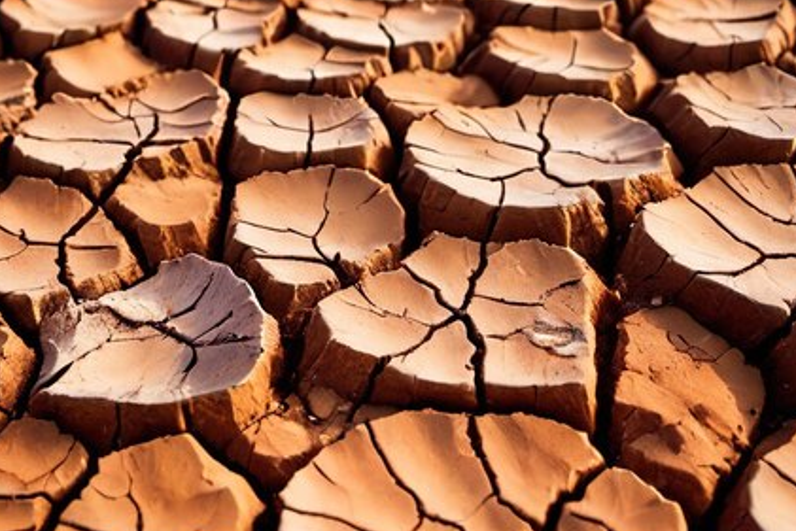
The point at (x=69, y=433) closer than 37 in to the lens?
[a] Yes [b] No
[a] Yes

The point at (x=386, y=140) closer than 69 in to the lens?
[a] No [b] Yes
[b] Yes

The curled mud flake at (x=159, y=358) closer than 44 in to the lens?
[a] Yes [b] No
[a] Yes

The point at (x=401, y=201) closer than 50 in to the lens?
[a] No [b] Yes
[b] Yes

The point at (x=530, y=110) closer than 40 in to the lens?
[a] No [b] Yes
[b] Yes

